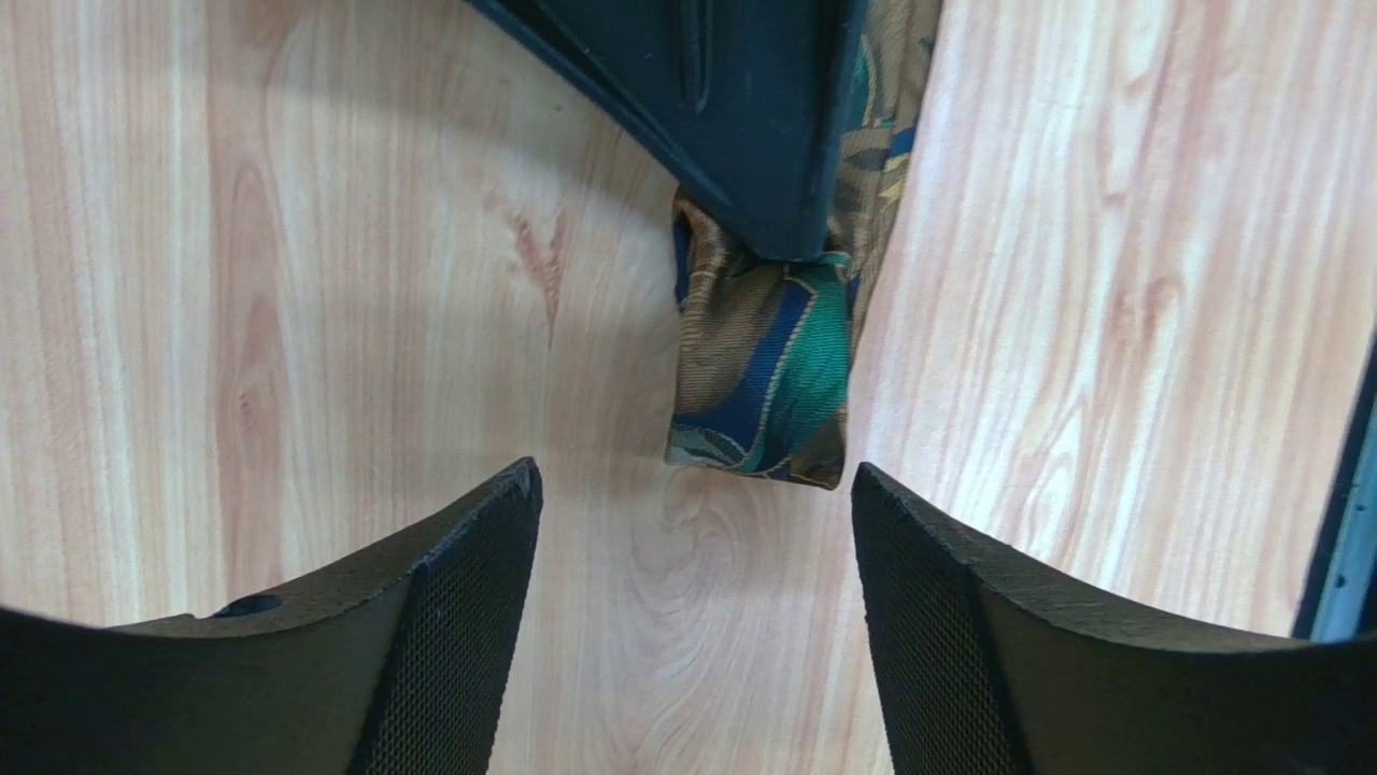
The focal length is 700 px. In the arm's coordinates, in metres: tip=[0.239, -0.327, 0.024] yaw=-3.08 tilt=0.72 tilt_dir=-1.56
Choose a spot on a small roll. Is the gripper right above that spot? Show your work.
Small roll: pixel (763, 380)
Spot straight below the gripper: (692, 463)
Offset right in the picture: about 0.012 m
Offset up in the picture: about 0.024 m
Picture right, in the arm's axes = (cos(yaw), sin(yaw)) = (cos(-3.08), sin(-3.08)) = (-0.998, -0.062)
Picture up, in the arm's axes = (-sin(yaw), cos(yaw)) = (0.062, -0.998)
Move = offset right * picture right + offset up * picture up = 0.012 * (-0.998, -0.062) + 0.024 * (0.062, -0.998) = (-0.010, -0.025) m
New position = tip + move = (0.239, -0.327) + (-0.010, -0.025) = (0.229, -0.352) m
Distance to move = sqrt((-0.010)^2 + (-0.025)^2) = 0.027 m
Lined up (within 0.02 m)? 0.027 >= 0.02, so no
